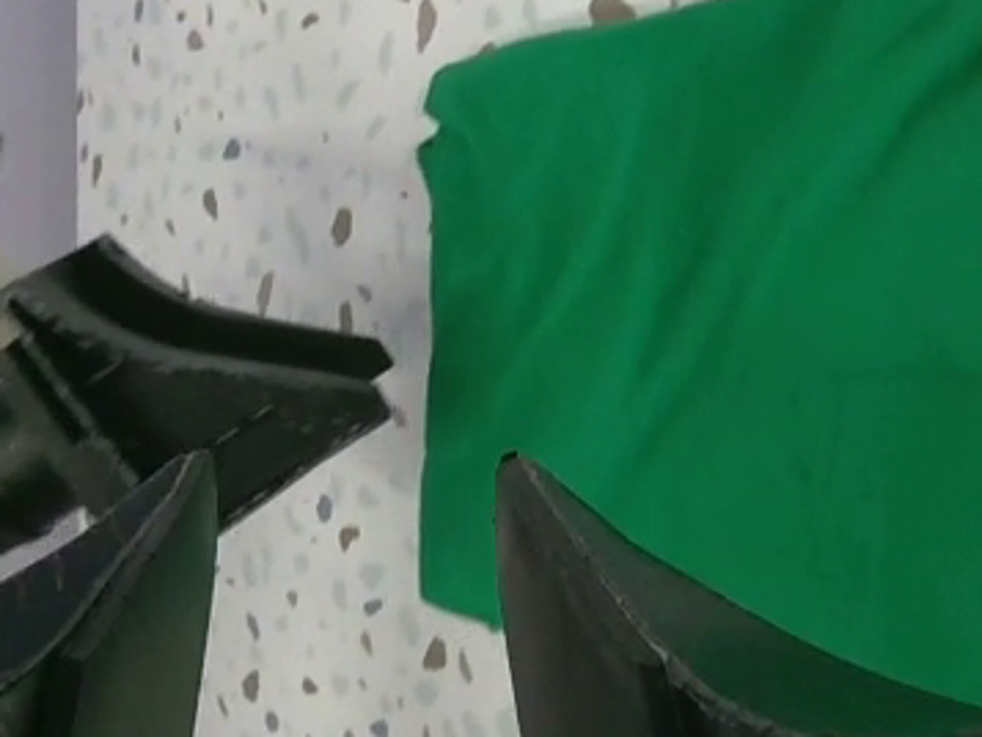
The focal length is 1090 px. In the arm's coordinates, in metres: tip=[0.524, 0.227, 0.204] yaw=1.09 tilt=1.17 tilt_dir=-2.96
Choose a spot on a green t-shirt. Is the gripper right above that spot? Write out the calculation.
Green t-shirt: at (810, 265)
Going straight down, the gripper lands at: (958, 397)
Gap right in the picture ~ -0.044 m
Gap up in the picture ~ 0.030 m
Picture right, in the arm's axes = (cos(yaw), sin(yaw)) = (cos(1.09), sin(1.09)) = (0.462, 0.887)
Picture up, in the arm's axes = (-sin(yaw), cos(yaw)) = (-0.887, 0.462)
Move = gap right * picture right + gap up * picture up = -0.044 * (0.462, 0.887) + 0.030 * (-0.887, 0.462) = (-0.047, -0.025) m
New position = tip + move = (0.524, 0.227) + (-0.047, -0.025) = (0.477, 0.202) m
Distance to move = sqrt((-0.047)**2 + (-0.025)**2) = 0.053 m
Lined up (within 0.02 m)? 0.053 >= 0.02, so no
